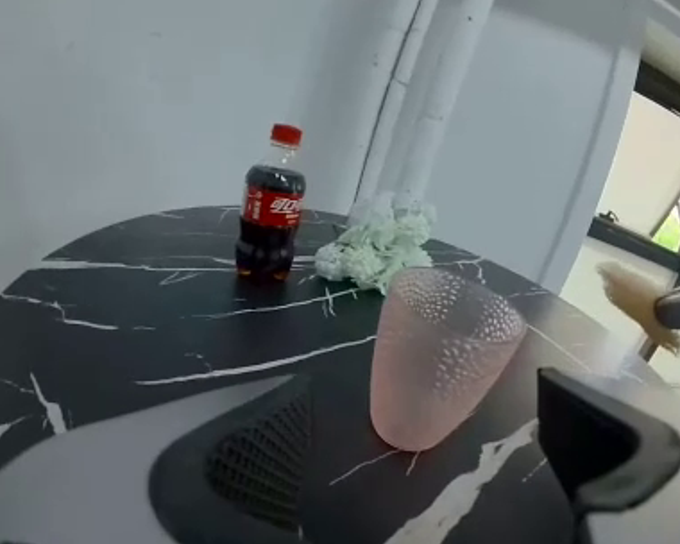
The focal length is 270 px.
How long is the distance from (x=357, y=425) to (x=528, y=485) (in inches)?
4.66

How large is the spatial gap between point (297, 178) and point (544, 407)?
10.72 inches

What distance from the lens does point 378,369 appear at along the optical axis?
0.470ft

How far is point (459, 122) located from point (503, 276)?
564mm

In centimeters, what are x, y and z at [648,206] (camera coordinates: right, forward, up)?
(164.3, 82.2, 33.0)

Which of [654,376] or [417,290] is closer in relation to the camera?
[417,290]

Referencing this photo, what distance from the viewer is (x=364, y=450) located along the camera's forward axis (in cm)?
15.1

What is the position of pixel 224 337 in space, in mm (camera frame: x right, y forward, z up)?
(-93, 220, -52)

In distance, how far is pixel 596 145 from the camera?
1.914 feet

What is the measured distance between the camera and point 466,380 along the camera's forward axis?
0.361 ft

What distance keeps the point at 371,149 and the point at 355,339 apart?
614mm

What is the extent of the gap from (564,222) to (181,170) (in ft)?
3.817

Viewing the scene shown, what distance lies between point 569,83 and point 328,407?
1111 mm

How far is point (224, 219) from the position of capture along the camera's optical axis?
0.455 metres

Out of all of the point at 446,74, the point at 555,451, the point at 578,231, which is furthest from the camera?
the point at 578,231

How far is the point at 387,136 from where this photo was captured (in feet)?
2.241

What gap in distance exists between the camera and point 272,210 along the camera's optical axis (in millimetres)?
261

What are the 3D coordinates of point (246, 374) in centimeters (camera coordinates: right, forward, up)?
(-6.7, 19.2, -7.1)

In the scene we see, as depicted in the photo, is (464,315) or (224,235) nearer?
(464,315)

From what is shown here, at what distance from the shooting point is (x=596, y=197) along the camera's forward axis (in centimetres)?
63.8

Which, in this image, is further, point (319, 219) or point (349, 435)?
point (319, 219)

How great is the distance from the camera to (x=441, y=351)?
10.9 cm

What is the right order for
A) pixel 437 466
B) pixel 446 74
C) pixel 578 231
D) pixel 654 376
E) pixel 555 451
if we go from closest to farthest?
pixel 555 451 → pixel 437 466 → pixel 654 376 → pixel 446 74 → pixel 578 231
